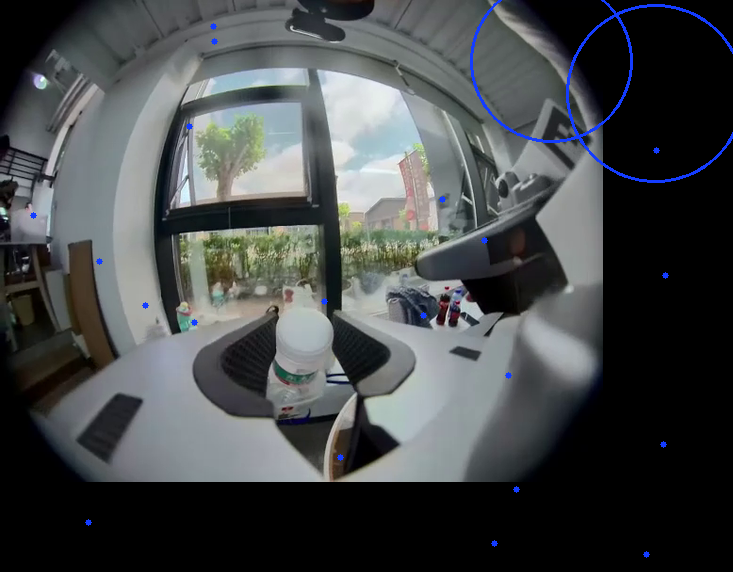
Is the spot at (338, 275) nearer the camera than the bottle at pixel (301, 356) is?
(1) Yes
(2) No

2

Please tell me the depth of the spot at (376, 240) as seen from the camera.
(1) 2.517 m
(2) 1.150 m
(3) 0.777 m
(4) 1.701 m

3

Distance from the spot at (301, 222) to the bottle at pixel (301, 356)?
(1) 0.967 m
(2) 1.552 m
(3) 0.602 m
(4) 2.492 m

3

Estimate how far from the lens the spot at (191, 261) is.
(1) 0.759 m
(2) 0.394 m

1

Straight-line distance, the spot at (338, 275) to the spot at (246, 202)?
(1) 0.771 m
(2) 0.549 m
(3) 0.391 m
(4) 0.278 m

2

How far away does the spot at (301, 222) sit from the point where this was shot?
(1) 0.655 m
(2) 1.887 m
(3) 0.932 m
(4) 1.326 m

1

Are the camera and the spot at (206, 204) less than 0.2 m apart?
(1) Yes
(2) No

2

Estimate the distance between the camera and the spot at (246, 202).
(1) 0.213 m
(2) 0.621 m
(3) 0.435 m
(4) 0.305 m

2

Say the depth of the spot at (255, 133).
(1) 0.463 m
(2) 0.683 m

2

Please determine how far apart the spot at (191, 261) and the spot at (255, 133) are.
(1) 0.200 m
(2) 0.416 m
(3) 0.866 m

3

